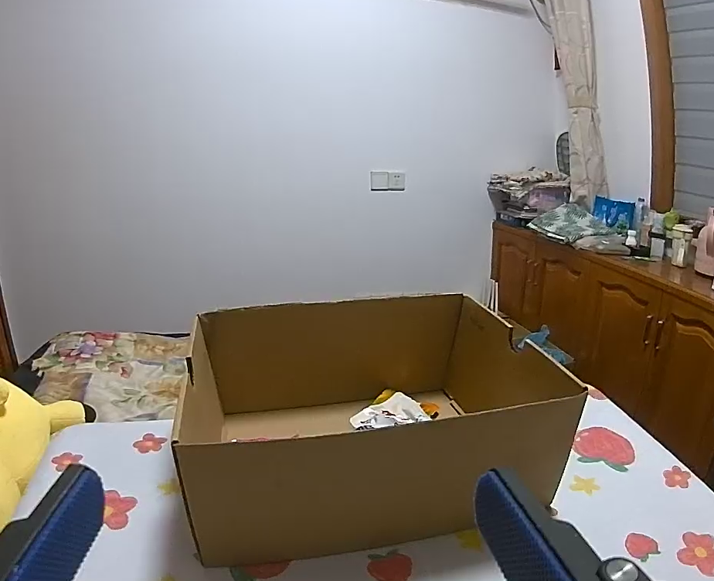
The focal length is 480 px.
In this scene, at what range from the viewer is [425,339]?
549 millimetres

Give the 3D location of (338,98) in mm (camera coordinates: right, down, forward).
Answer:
(-67, -890, 2081)

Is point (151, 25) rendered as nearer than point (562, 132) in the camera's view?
Yes

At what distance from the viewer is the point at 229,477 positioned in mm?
276

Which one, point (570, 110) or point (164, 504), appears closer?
point (164, 504)

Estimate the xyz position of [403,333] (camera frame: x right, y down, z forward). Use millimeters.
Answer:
(54, 49, 540)

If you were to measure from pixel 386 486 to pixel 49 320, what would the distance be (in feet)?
7.404

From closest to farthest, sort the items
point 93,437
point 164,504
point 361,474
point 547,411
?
point 361,474
point 547,411
point 164,504
point 93,437

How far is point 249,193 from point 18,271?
3.951 ft

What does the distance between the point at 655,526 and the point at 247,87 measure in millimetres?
2110

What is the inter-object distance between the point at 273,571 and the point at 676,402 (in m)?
1.504

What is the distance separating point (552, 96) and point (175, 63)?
1.946m

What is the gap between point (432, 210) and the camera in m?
2.350

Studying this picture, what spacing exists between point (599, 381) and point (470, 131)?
1341 mm

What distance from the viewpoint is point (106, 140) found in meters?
1.845

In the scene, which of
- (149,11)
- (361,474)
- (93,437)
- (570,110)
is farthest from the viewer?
(570,110)

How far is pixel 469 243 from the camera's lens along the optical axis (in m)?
2.453

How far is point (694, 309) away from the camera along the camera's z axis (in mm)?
1216

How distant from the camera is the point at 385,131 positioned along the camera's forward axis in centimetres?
218.0

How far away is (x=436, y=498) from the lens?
0.327 metres

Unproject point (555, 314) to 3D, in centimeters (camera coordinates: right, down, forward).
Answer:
(88.4, 8.9, 198.2)

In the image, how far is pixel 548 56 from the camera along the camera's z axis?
2273 mm

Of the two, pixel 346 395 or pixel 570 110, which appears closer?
pixel 346 395
